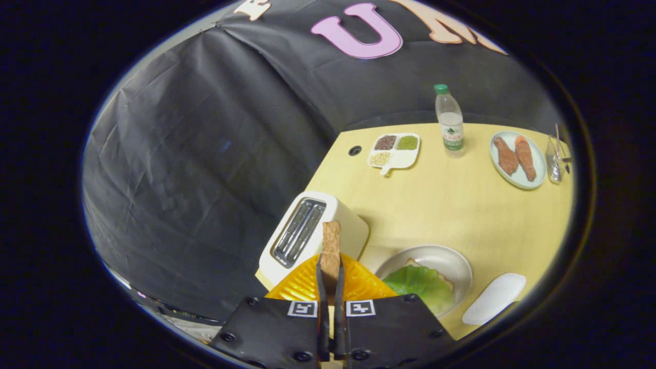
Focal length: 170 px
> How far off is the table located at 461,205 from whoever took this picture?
about 11.3 inches
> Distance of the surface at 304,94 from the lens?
about 26.5 inches
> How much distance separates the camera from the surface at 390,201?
about 15.7 inches
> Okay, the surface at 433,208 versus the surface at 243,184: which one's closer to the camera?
the surface at 433,208
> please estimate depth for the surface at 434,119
about 20.1 inches
